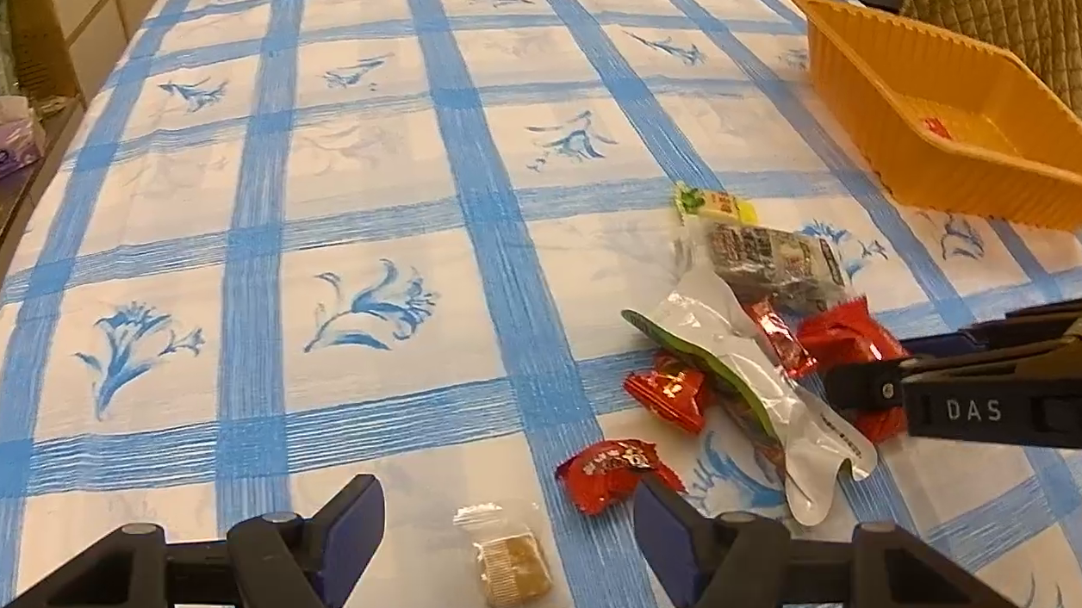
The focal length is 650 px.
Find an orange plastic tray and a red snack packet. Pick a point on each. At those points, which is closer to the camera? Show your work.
Orange plastic tray: pixel (932, 99), depth ≈ 45.7 cm
Red snack packet: pixel (597, 476), depth ≈ 21.3 cm
Compare the depths: 21.3 < 45.7
Closer to the camera: red snack packet
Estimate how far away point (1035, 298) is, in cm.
31.1
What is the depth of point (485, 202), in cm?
32.1
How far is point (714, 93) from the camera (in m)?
0.414
